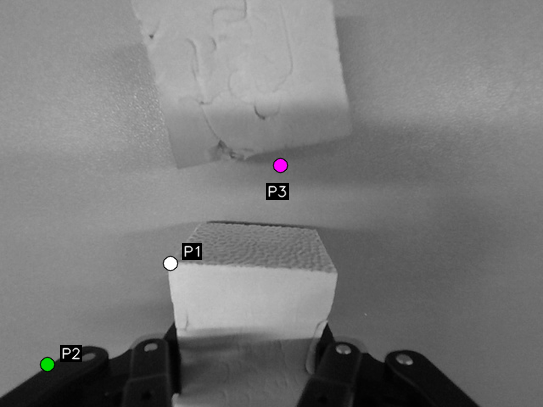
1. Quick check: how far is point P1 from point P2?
14.3 centimeters or so.
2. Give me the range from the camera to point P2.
Maybe 19.1 centimeters.
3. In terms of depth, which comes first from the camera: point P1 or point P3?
Point P1, by the look of it.
